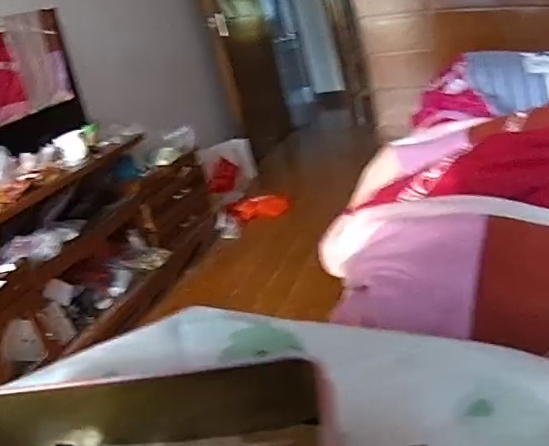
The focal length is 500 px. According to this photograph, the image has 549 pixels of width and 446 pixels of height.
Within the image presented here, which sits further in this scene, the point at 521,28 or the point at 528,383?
the point at 521,28

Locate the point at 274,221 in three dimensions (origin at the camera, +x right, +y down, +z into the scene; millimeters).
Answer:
(2, -6, 2211)

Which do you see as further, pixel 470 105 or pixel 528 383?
pixel 470 105

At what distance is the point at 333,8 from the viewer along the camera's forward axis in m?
3.69

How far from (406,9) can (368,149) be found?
94.7cm

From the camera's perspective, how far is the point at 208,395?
0.19 metres

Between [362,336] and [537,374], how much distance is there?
0.10 metres

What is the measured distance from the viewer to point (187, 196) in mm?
1939

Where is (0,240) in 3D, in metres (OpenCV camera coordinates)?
(-0.752, 0.022, 1.240)

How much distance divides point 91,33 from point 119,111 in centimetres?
40.2

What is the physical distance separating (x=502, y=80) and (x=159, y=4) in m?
2.07

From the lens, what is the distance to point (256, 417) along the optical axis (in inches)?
7.85

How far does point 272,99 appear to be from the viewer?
3.64 metres

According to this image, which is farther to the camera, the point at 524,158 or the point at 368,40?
the point at 368,40

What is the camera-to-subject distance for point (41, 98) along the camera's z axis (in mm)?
1607

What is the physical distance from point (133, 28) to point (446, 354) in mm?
2491

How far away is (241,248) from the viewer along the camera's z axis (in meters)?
2.00

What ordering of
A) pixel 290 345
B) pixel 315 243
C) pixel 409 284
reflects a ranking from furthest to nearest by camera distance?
pixel 315 243
pixel 409 284
pixel 290 345

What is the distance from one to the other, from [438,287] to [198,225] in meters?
1.66

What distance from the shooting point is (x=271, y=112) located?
140.98 inches

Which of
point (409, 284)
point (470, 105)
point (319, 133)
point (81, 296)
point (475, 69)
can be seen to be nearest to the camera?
point (409, 284)

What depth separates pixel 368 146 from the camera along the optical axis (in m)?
3.24

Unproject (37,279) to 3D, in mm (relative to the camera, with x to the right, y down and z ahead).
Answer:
(-627, 133, 1217)
